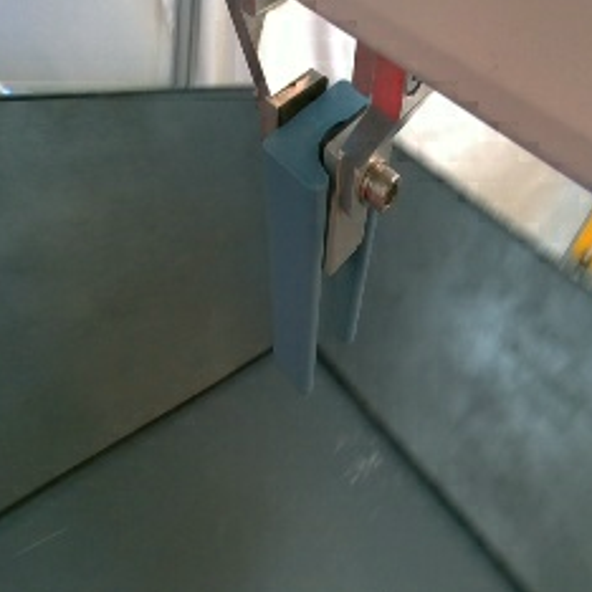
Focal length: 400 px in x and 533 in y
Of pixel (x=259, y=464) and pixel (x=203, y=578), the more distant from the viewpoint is pixel (x=259, y=464).
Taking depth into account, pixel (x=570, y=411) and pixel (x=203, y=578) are 32.8 cm apart.
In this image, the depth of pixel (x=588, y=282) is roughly 38.3 cm.
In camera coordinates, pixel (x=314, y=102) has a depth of 12.6 cm.
